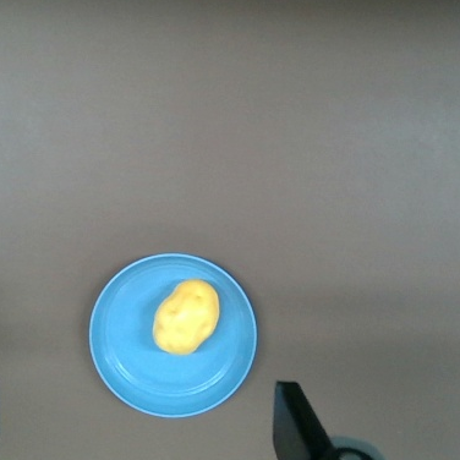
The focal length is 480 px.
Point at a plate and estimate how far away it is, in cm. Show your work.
Pixel: (162, 383)
Edges: (89, 335), (256, 335)
Size in pixels = 256 - 89 = 167 px
Physical size ≈ 19.9 cm
Distance = focal length · physical size / size in pixels = 480 · 19.9 / 167 = 57.2 cm
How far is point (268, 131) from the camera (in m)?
0.570
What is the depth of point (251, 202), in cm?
57.6
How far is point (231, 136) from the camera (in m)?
0.571
